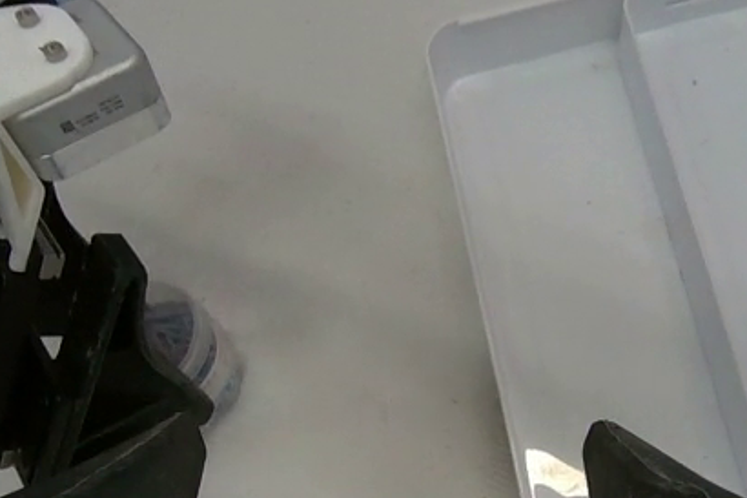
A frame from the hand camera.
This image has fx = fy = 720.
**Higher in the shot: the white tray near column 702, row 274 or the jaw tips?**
the white tray near column 702, row 274

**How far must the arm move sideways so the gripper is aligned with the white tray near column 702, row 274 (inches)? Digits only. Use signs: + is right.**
5

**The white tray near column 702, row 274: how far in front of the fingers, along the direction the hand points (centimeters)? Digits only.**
14

